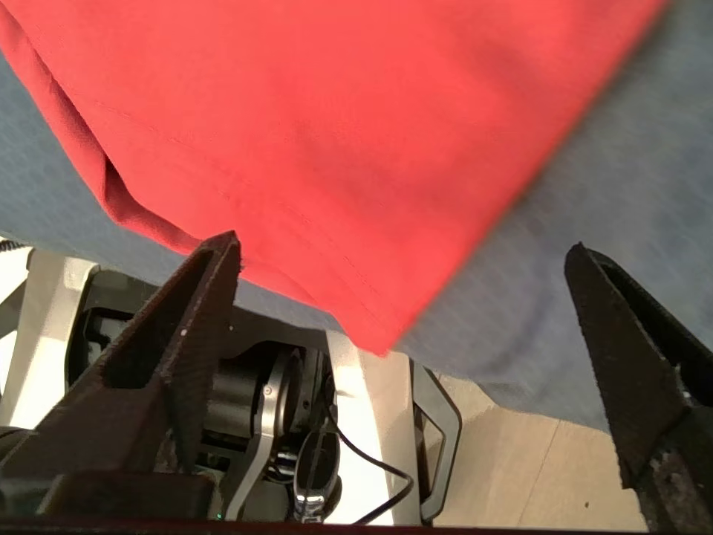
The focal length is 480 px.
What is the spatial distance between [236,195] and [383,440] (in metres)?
0.44

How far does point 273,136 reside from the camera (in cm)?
12.7

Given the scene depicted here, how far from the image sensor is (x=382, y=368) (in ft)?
1.63

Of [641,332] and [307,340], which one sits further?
[307,340]

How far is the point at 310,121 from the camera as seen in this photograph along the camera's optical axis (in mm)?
123

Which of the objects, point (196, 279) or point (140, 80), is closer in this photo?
point (196, 279)

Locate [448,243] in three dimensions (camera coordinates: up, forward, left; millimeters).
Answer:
(7, 129, -25)

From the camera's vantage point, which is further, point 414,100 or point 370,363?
point 370,363

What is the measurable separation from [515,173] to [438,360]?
74 mm

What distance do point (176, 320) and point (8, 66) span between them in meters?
0.11

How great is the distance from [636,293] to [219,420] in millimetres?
571

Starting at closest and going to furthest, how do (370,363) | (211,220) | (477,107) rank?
(477,107) < (211,220) < (370,363)

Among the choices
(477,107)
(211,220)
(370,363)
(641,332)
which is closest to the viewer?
(641,332)

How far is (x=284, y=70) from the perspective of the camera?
0.390ft

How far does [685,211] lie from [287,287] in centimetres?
11.3

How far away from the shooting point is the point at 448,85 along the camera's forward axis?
11.4 cm

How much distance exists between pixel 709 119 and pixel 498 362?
8.8 centimetres

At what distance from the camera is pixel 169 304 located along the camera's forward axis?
0.09 metres

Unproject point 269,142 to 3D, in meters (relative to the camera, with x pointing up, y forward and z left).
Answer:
(0.034, 0.129, 0.023)

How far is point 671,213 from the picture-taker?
0.12 metres

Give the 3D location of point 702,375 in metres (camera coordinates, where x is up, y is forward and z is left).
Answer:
(-0.018, 0.078, -0.058)

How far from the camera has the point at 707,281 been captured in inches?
4.88

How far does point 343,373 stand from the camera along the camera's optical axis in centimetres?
50.3
